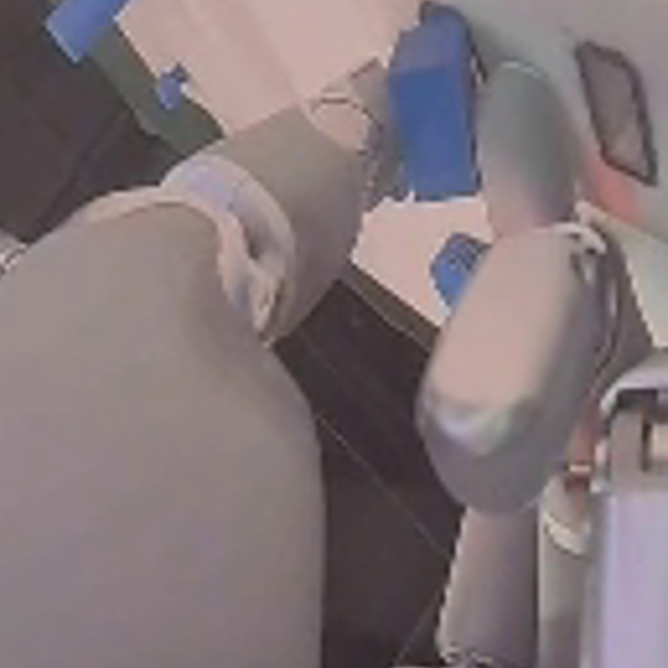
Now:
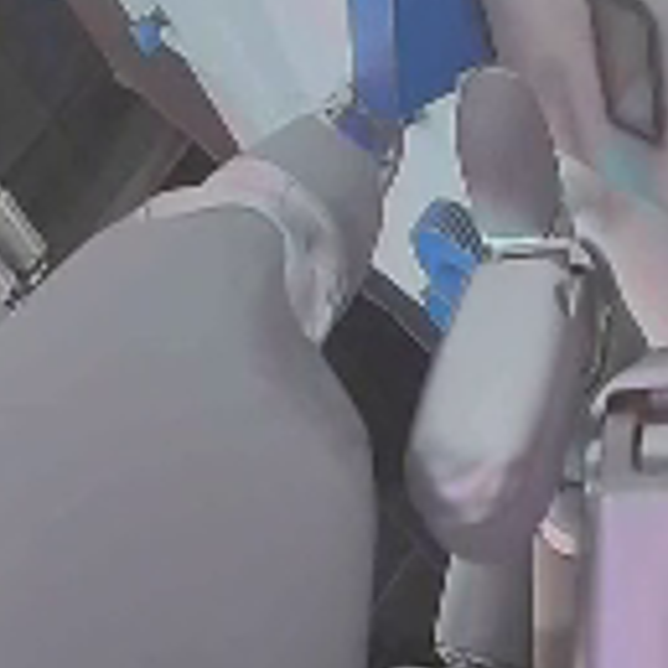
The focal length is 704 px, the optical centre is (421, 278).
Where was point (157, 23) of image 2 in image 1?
[178, 78]
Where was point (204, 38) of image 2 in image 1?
[223, 90]
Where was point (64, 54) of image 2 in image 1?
[88, 107]
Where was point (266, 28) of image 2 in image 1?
[284, 83]
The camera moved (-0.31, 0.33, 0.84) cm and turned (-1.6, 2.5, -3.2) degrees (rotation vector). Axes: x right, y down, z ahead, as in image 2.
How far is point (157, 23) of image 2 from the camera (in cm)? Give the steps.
Same point in image 1: (178, 78)
Lens distortion: too large to triangulate
Estimated depth ~ 27.7 cm
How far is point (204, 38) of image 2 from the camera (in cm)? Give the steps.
Same point in image 1: (223, 90)
Lens distortion: too large to triangulate
Estimated depth ~ 25.6 cm
